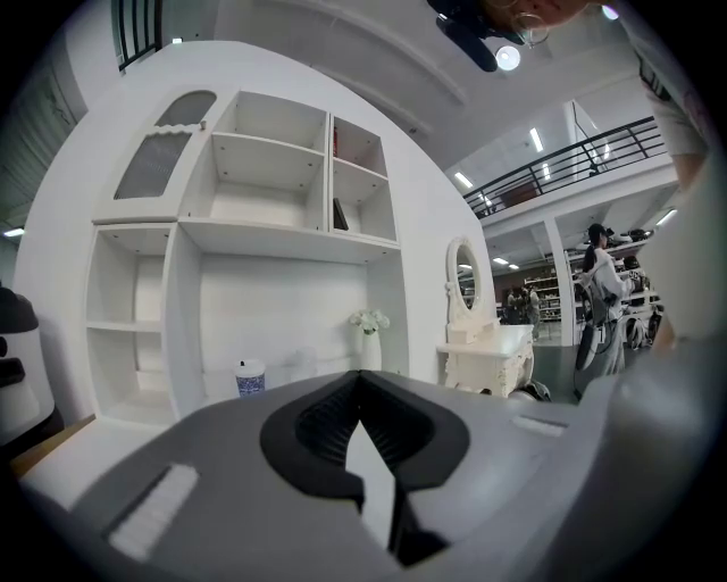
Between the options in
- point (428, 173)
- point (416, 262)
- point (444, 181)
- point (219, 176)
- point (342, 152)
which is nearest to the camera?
point (219, 176)

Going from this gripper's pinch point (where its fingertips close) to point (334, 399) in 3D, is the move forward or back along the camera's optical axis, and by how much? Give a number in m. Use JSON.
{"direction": "back", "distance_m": 0.030}

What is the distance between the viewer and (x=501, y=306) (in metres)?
5.391

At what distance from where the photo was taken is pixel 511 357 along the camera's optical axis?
649mm

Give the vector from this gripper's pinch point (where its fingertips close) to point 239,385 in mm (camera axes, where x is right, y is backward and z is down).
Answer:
(-323, -254, 210)

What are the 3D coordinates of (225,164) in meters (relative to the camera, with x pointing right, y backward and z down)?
(-0.484, -0.452, -0.449)

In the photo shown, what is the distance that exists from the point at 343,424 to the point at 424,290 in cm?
105.9

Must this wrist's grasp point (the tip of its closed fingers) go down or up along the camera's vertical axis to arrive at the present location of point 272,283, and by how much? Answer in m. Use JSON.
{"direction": "up", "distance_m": 0.065}

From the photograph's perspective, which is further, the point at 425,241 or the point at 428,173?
the point at 428,173

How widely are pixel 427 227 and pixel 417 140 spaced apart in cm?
510.9

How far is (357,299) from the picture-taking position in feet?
2.574

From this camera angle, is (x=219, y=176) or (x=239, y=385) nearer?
(x=239, y=385)

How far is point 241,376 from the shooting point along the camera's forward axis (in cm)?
36.4

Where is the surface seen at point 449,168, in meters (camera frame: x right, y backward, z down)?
(2.768, -4.230, -3.582)

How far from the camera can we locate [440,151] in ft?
13.231

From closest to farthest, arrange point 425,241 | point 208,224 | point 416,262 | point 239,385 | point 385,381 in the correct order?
1. point 385,381
2. point 208,224
3. point 239,385
4. point 416,262
5. point 425,241

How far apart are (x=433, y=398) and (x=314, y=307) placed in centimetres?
64.5

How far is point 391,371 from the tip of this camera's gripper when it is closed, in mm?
622

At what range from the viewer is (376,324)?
58.7cm

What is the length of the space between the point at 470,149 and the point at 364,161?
5070mm

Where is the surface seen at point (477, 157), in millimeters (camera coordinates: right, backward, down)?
(3496, -3682, -3784)

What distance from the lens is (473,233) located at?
1745mm

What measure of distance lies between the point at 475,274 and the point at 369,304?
4.251 ft

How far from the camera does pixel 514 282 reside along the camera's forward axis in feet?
17.803

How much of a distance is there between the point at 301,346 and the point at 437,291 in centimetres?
94.6

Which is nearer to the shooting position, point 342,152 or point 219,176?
point 219,176

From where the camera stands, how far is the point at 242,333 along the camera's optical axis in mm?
529
